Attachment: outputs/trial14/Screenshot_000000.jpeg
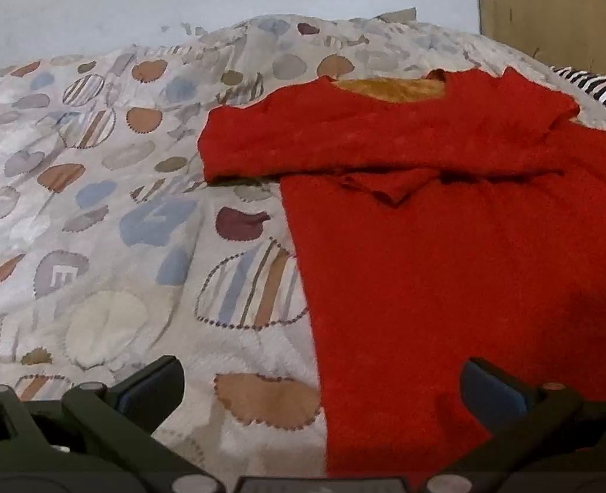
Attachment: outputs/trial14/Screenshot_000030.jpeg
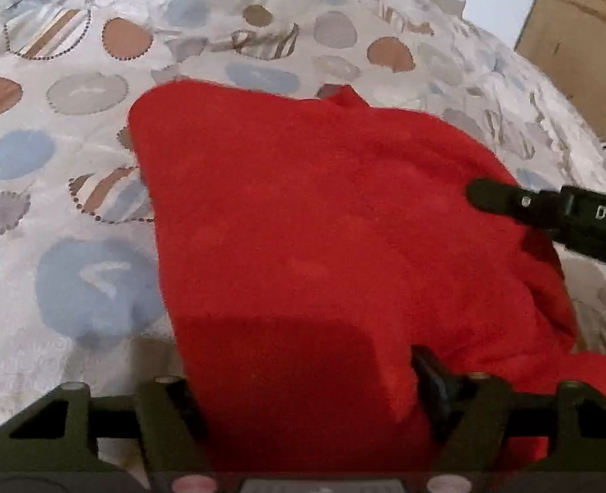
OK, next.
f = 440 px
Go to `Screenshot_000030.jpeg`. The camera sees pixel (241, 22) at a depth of 44 centimetres.
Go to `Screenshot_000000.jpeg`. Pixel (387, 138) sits 35 centimetres from the camera.
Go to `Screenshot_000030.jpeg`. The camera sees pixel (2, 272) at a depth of 18 centimetres.
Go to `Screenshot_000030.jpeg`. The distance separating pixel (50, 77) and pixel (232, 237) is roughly 28 centimetres.
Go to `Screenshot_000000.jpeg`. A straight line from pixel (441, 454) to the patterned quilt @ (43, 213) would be 44 centimetres long.
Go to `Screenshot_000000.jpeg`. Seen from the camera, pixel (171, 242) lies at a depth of 32 centimetres.
